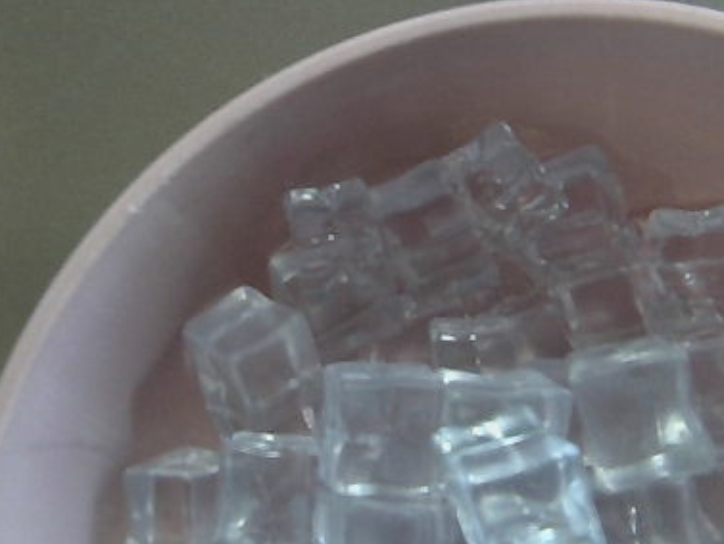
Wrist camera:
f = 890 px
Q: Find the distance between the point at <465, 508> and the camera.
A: 17.6 centimetres
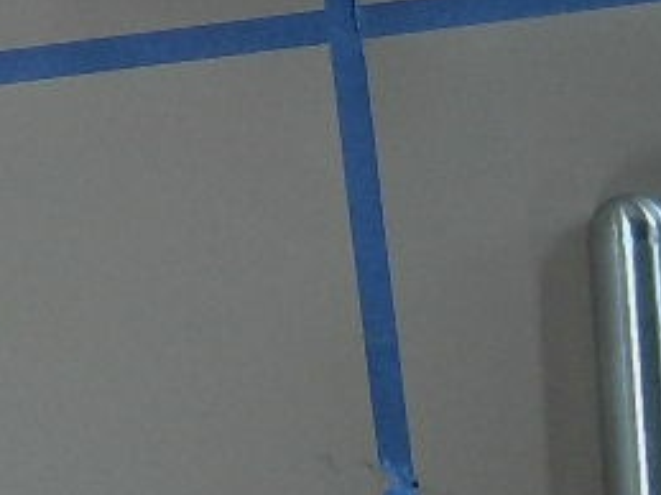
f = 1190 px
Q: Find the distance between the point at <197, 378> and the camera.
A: 34.9 centimetres
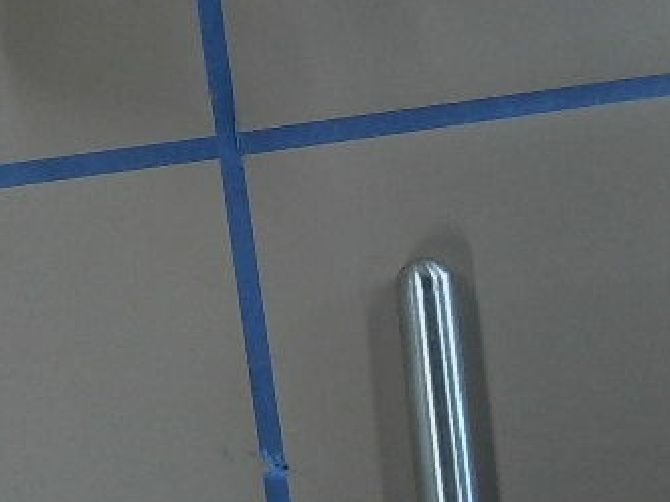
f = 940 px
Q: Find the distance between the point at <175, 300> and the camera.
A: 39.2 centimetres
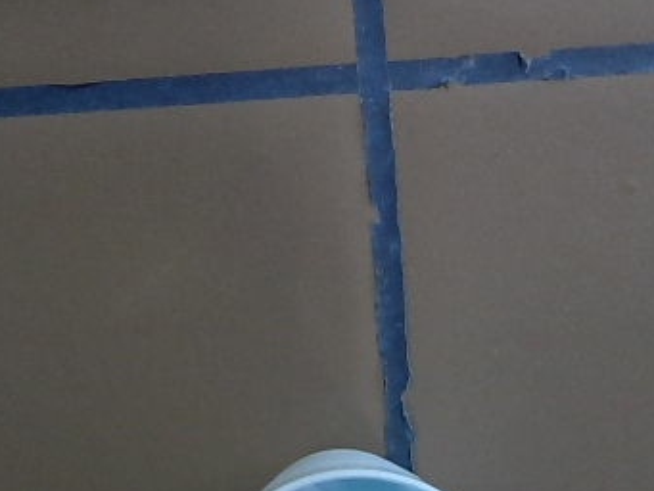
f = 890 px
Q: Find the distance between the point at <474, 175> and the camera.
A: 28.5 centimetres
